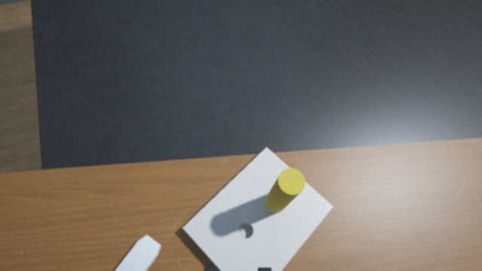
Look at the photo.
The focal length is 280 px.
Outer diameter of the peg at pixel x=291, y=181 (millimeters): 16
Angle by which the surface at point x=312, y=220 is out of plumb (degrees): 90
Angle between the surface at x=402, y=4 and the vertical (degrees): 90
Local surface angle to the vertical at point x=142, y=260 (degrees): 90
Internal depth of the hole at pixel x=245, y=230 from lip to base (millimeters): 7
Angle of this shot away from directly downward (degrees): 26
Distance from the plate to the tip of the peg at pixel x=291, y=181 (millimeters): 54
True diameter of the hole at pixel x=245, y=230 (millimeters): 11
